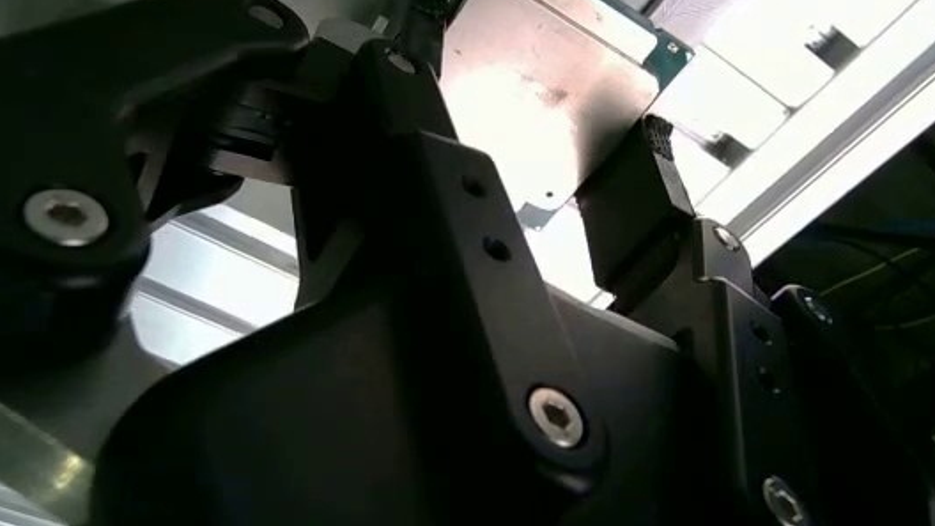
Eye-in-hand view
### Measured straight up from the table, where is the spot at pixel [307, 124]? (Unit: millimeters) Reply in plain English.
Its height is 83 mm.

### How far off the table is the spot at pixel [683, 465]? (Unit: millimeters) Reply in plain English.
It's 135 mm up.

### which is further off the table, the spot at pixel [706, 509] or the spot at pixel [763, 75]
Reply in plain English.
It's the spot at pixel [706, 509].

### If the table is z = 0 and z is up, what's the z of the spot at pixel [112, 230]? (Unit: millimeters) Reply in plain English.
It's 129 mm up.

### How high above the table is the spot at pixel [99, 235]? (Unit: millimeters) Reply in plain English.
It's 130 mm up.

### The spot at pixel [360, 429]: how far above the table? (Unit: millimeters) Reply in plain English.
Its height is 141 mm.

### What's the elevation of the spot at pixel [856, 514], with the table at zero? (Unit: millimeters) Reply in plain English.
Its height is 132 mm.

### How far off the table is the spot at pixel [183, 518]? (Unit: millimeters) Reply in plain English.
Its height is 152 mm.

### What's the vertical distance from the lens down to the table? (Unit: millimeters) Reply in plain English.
The camera is at 179 mm.

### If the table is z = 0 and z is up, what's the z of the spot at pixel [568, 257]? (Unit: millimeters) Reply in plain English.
Its height is 0 mm.

